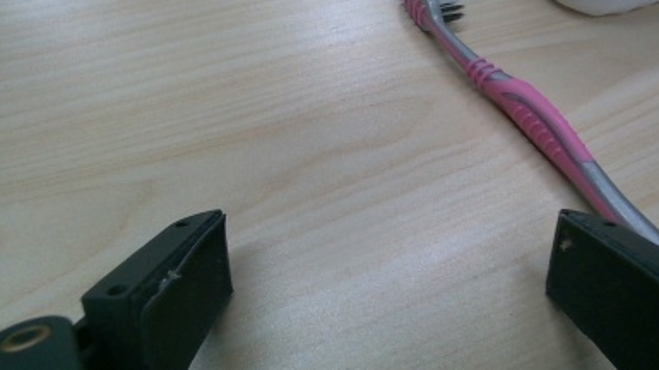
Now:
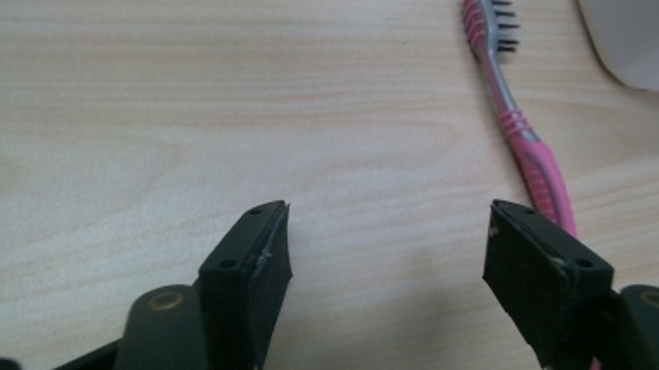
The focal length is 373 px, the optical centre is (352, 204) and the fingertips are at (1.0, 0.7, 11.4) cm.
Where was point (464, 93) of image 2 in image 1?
[424, 66]
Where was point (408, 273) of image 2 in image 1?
[409, 247]
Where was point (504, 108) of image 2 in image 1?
[466, 62]
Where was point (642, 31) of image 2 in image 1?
out of view
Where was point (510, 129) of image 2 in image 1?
[479, 78]
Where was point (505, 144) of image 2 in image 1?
[482, 97]
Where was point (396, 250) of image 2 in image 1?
[391, 225]
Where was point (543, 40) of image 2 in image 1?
[492, 3]
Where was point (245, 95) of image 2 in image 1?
[208, 122]
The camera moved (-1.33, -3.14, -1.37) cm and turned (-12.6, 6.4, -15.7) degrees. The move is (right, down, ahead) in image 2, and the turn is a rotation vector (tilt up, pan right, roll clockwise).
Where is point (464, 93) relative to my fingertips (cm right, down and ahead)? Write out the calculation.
Match in image 1: (424, 66)
Lens distortion: small
With the camera's turn undone = (424, 66) rotated by (12.6, -6.4, 15.7) degrees = (436, -9)
Shift in y = -9 - 93 = -102 px
Pixels from centre = -9 - 204 = -213 px
Depth = (focal length · move down - pixels from centre · move ahead) / shift = (373 · (-3.14) - (-213) · (-1.37)) / (-102) = (-1171.22 - 291.81) / (-102) = -1463.03 / (-102) = 14.3 cm
Right of the camera = (x - centre x) · depth / focal length = (464 - 352) · 14.3 / 373 = 4.3 cm
Down from the camera = (y - centre y) · depth / focal length = (93 - 204) · 14.3 / 373 = -4.3 cm
From the fingertips = (right, down, depth) - fingertips = (4.3, -4.3, 14.3) - (1.0, 0.7, 11.4) = (3.3, -5.0, 2.9) cm
If I closed now, would that point be between the fingertips? no
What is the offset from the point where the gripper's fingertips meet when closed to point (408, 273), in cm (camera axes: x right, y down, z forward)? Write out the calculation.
Match in image 1: (409, 247)
Lens distortion: small
With the camera's turn undone = (409, 247) rotated by (12.6, -6.4, 15.7) degrees = (365, 174)
Shift in y = 174 - 273 = -99 px
Pixels from centre = 174 - 204 = -30 px
Depth = (focal length · move down - pixels from centre · move ahead) / shift = (373 · (-3.14) - (-30) · (-1.37)) / (-99) = (-1171.22 - 41.1) / (-99) = -1212.32 / (-99) = 12.2 cm
Right of the camera = (x - centre x) · depth / focal length = (408 - 352) · 12.2 / 373 = 1.8 cm
Down from the camera = (y - centre y) · depth / focal length = (273 - 204) · 12.2 / 373 = 2.3 cm
From the fingertips = (right, down, depth) - fingertips = (1.8, 2.3, 12.2) - (1.0, 0.7, 11.4) = (0.8, 1.6, 0.8) cm
If I closed now, would that point be between the fingertips? maybe
